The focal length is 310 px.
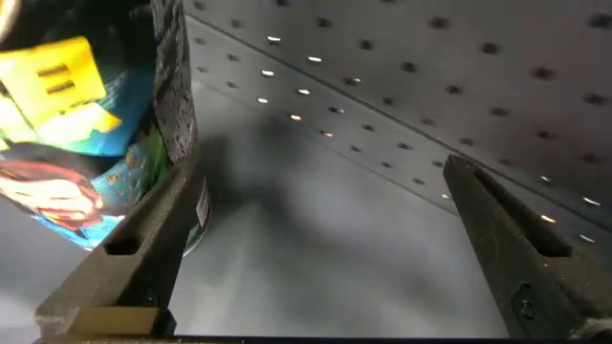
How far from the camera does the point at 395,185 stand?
241 mm

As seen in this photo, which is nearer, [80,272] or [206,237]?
[80,272]

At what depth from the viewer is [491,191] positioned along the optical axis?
0.10m

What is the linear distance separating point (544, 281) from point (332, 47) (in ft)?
0.49

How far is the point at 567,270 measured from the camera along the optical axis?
0.231 ft

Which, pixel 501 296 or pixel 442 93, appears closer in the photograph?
pixel 501 296

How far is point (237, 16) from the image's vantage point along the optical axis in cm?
18.7

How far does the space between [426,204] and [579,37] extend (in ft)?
0.46

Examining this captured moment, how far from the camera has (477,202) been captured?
0.318ft

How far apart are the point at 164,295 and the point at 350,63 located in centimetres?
15.2

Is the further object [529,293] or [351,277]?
[351,277]

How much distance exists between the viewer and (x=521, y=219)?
0.09 metres

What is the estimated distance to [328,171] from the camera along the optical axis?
0.24m

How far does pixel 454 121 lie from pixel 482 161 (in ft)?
0.11

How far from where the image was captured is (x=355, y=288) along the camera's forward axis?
0.21 m

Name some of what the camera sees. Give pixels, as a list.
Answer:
- can (86, 143)

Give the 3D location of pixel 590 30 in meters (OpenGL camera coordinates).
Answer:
(0.117, 0.057, -0.126)

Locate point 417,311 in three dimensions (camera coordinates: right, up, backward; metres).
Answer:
(0.077, -0.095, -0.208)
